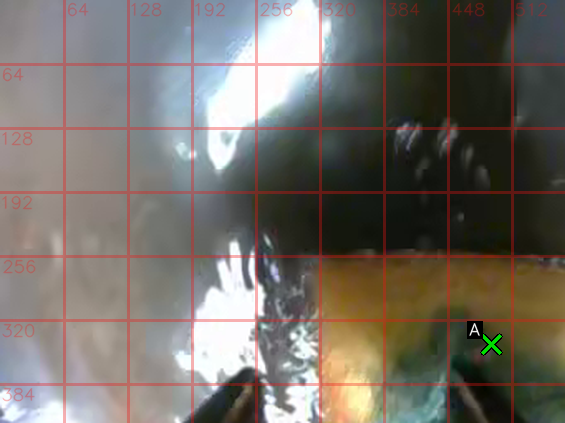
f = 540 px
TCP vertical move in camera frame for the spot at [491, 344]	up
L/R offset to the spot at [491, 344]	2 cm right
